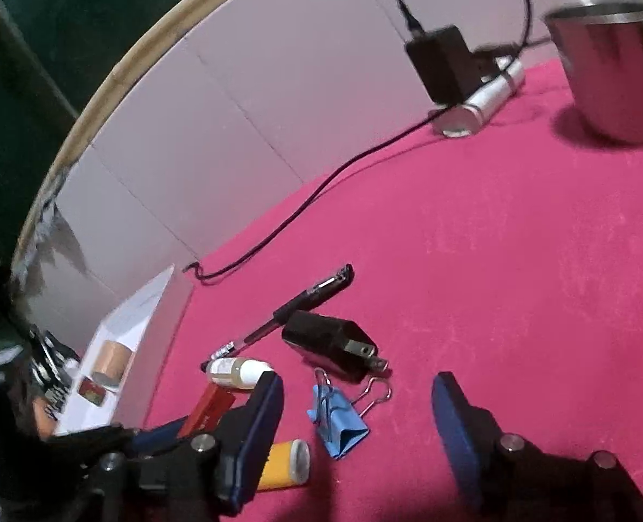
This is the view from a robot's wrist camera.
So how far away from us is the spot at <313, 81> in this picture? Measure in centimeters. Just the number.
33.3
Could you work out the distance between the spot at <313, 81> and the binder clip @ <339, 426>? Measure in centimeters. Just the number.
33.8
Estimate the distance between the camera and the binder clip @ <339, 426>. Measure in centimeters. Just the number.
13.4
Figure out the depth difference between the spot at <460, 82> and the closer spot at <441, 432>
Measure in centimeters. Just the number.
13.6
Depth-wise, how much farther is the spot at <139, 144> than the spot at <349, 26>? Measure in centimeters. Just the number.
7.7
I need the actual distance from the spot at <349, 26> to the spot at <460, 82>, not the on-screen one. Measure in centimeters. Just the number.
14.9
